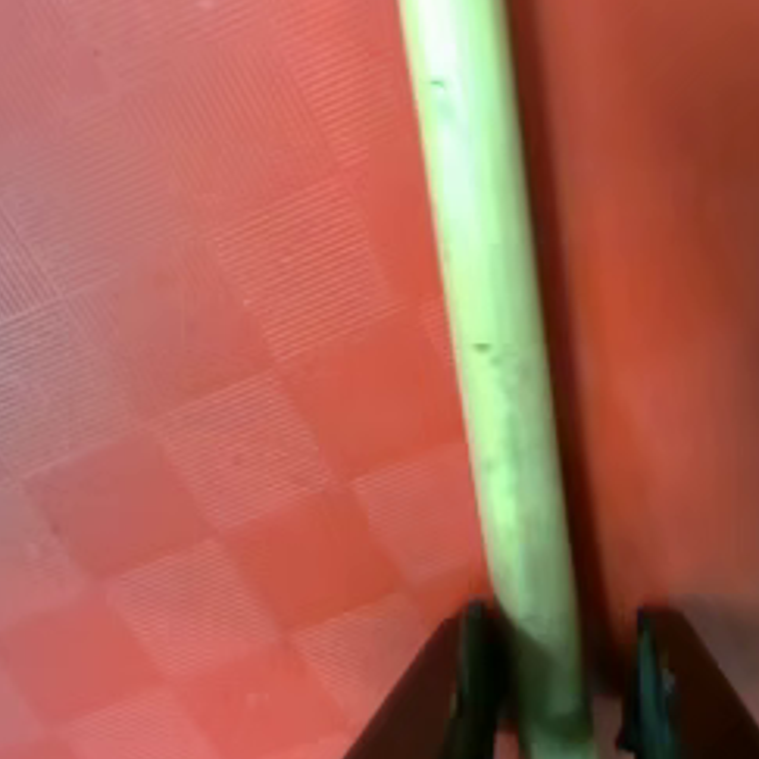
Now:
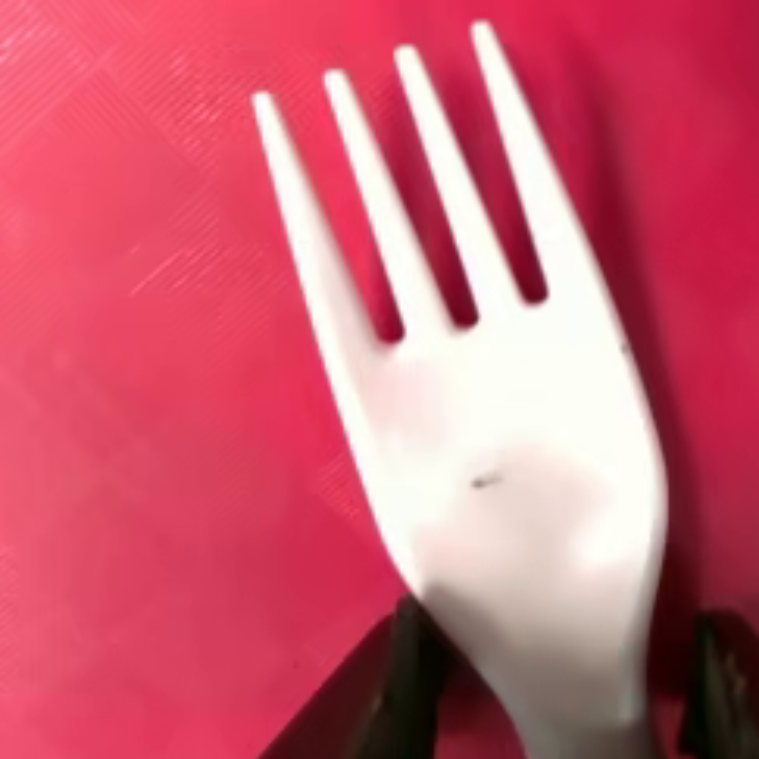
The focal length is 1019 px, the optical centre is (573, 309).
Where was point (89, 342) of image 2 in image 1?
out of view
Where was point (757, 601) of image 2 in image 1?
on the gripper
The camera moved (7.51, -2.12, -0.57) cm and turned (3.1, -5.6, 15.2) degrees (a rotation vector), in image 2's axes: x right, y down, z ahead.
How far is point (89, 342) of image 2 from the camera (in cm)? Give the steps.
Same point in image 1: out of view, so can't triangulate
Depth by eye: about 8.5 cm
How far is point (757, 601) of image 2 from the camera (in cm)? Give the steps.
Same point in image 1: it moves with the camera, so can't triangulate
Depth by eye: about 9.8 cm
